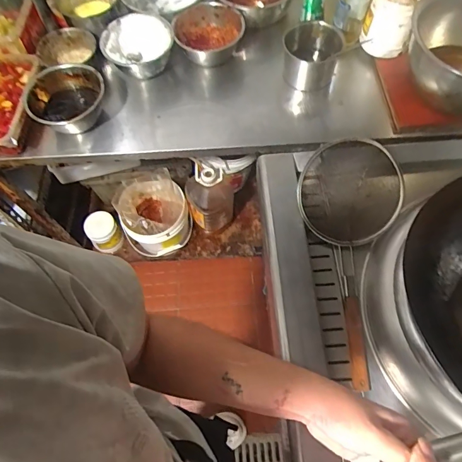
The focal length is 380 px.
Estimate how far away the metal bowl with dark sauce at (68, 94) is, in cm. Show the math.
Edge pixels: (23, 99), (103, 99)
Physical span ≈ 18.8 cm
Span in pixels = 103 − 23 = 80 px
Depth = focal length × physical span / span in pixels = 380 × 18.8 / 80 = 89.3 cm
